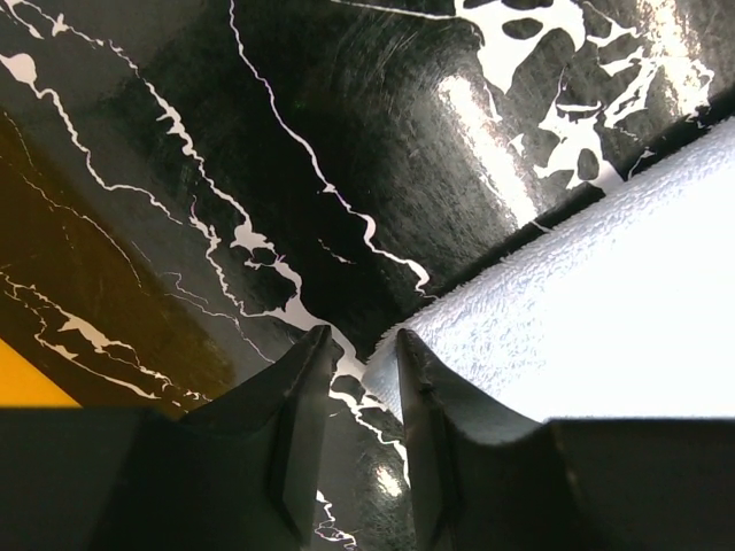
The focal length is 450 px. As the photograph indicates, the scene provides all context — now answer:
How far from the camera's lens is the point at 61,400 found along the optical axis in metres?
0.153

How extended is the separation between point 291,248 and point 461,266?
54mm

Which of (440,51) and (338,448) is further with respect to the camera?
(338,448)

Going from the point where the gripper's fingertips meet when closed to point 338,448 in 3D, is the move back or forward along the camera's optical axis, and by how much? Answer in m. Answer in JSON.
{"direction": "forward", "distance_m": 0.027}

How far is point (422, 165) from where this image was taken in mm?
128

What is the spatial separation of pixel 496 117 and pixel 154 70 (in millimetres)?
91

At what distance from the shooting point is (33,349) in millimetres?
149

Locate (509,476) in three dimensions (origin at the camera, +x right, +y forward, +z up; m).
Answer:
(0.013, 0.041, -0.018)

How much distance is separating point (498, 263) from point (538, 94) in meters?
0.050

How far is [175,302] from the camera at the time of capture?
0.471ft

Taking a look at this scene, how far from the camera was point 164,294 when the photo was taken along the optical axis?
0.142 meters

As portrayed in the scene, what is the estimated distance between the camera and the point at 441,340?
0.151 m

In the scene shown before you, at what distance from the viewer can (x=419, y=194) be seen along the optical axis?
13.1 cm

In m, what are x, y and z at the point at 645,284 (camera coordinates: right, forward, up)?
(0.088, 0.141, -0.001)

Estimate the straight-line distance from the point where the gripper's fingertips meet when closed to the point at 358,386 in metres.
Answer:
0.024

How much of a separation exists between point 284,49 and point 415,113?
37 millimetres

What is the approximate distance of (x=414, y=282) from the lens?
14.5 centimetres

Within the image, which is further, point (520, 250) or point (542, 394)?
point (542, 394)

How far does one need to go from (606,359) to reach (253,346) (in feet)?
0.402

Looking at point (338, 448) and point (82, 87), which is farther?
point (338, 448)

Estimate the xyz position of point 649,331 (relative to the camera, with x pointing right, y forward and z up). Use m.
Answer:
(0.095, 0.150, -0.017)

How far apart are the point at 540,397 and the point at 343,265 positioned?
0.289 ft

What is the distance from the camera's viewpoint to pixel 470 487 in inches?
2.09

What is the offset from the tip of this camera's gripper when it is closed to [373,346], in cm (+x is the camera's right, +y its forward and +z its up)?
(0.3, 0.6, -0.4)

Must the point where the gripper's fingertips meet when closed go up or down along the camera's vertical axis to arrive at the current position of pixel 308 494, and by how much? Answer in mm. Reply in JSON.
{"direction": "down", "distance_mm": 27}
